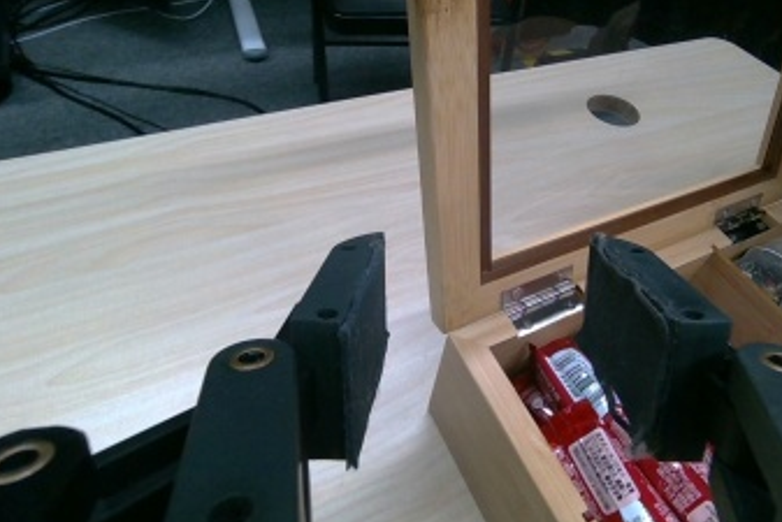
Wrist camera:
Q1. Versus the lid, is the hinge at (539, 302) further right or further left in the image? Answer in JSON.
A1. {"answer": "left"}

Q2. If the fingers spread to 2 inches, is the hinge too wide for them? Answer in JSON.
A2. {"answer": false}

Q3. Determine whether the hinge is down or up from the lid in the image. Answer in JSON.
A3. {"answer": "down"}

